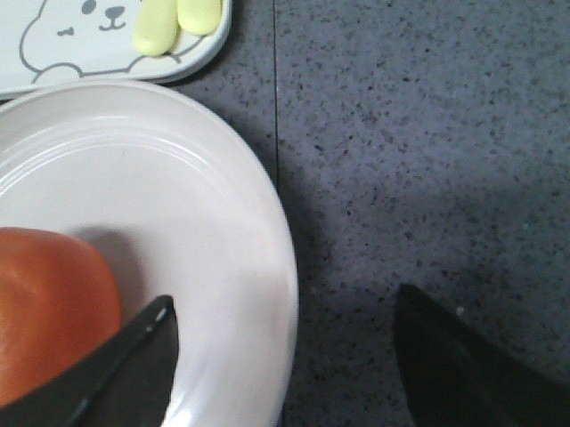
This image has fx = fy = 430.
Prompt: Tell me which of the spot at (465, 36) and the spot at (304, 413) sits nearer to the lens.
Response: The spot at (304, 413) is closer to the camera.

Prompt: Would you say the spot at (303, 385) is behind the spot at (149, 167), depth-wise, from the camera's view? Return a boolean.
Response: false

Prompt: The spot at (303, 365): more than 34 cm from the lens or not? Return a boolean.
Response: false

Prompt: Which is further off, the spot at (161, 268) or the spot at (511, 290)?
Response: Probably the spot at (161, 268).

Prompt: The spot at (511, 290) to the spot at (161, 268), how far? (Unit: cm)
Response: It comes to 13.2 cm.

